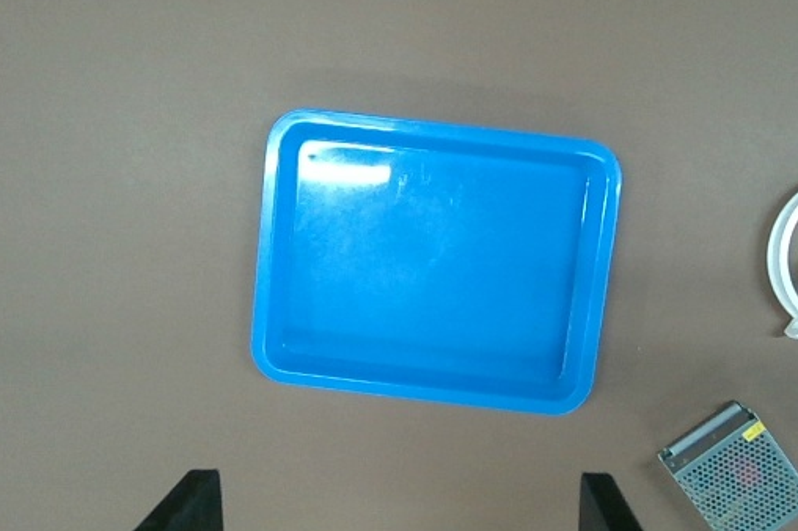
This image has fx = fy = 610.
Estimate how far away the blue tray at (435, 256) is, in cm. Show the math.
Real size ≈ 33.3 cm
Edges: (260, 242), (607, 281)
Size in pixels = √((607 - 260)² + (281 - 242)²) = 349 px
Depth = focal length · real size / size in pixels = 610 · 33.3 / 349 = 58.2 cm
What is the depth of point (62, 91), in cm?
59.4
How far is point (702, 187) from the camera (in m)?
0.60
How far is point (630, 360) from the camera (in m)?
0.62
